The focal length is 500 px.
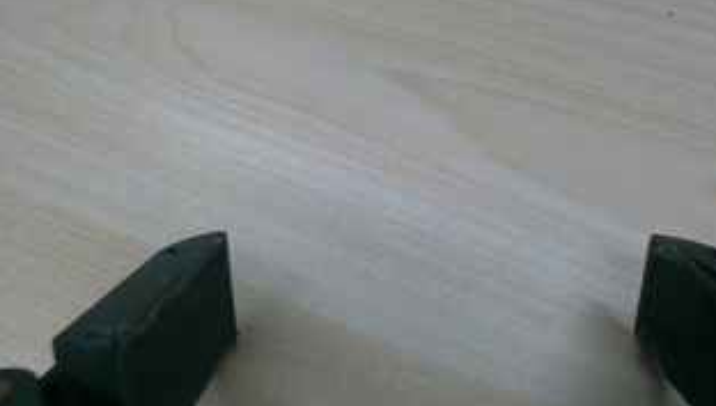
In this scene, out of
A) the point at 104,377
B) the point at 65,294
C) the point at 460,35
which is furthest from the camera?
the point at 460,35

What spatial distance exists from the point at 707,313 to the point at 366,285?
63 mm

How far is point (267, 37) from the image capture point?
0.150 meters

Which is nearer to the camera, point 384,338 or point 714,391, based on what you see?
point 714,391

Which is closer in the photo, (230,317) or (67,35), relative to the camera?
(230,317)

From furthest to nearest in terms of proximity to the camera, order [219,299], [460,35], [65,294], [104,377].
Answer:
[460,35] → [65,294] → [219,299] → [104,377]

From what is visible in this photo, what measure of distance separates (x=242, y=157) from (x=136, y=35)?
58mm

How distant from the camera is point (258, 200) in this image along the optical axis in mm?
120

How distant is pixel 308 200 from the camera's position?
119mm

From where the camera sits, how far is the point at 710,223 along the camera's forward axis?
0.364 ft

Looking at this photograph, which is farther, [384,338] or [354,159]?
[354,159]

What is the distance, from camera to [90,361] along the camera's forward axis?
0.058m

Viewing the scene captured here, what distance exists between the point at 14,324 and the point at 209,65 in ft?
0.263

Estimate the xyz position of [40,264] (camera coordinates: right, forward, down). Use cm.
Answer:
(-7.0, 11.4, 1.4)

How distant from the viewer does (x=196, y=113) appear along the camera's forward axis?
13.5 cm

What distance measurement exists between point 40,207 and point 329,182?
0.068 metres

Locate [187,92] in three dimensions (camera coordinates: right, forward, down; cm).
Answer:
(-4.6, 13.9, -3.0)

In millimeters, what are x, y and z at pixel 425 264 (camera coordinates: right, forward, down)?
(15, 109, 14)

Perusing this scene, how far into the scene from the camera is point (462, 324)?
101 millimetres

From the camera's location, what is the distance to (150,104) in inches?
5.42

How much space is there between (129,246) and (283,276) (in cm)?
3.6

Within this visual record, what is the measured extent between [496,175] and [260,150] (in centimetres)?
5.9

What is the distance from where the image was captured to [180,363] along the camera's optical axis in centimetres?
7.0
